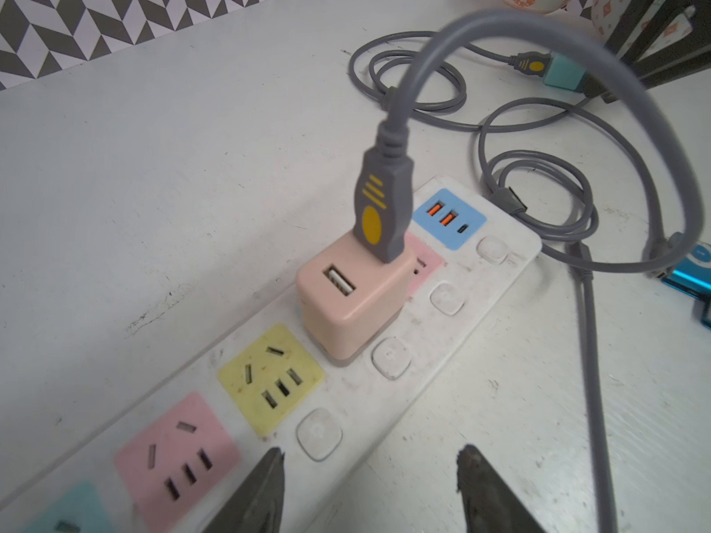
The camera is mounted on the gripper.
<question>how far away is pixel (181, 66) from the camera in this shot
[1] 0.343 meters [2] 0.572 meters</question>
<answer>[1] 0.343 meters</answer>
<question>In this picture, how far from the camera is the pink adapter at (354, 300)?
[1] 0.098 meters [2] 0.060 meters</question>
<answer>[1] 0.098 meters</answer>
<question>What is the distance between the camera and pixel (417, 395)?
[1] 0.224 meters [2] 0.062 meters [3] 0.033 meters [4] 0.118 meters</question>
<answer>[4] 0.118 meters</answer>
